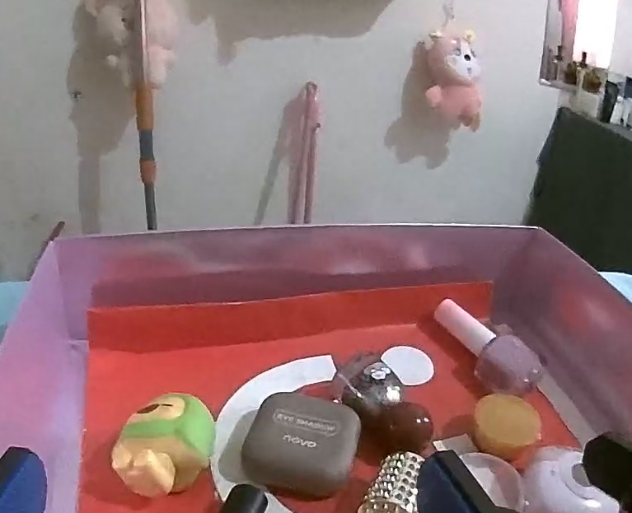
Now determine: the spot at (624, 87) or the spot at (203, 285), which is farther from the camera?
The spot at (624, 87).

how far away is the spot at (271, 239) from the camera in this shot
27.9 cm.

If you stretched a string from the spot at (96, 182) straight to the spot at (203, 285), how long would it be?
97.9 cm.

